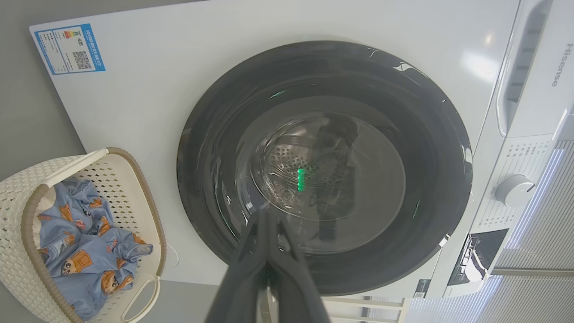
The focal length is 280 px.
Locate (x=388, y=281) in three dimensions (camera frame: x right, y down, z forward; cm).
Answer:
(19.1, 22.6, 52.6)

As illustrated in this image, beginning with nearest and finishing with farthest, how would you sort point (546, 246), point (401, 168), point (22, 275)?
point (22, 275), point (401, 168), point (546, 246)

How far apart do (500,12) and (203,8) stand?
0.367 metres

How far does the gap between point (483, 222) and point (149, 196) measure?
1.989 feet

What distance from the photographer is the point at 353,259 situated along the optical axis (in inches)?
21.03

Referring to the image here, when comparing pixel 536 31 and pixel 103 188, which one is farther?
pixel 103 188

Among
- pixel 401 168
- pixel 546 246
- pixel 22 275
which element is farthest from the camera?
pixel 546 246

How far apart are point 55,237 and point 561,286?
2163mm

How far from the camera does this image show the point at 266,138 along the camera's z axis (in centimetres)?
47.7

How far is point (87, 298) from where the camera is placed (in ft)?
1.376

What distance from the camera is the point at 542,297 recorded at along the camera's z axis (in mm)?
1498

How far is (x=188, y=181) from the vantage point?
0.473m

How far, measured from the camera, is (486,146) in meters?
0.420

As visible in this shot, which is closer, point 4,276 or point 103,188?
point 4,276

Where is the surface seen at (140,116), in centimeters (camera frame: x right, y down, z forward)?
(-24.6, -7.6, 45.7)

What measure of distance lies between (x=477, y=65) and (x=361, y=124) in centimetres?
16.5

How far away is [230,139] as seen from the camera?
0.446 meters

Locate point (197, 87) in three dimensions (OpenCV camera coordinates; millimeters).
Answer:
(-136, -112, 421)

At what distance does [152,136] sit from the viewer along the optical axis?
47.3 centimetres

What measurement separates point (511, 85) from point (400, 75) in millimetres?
161

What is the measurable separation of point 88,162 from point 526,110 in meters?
0.621

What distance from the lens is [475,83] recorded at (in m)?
0.375
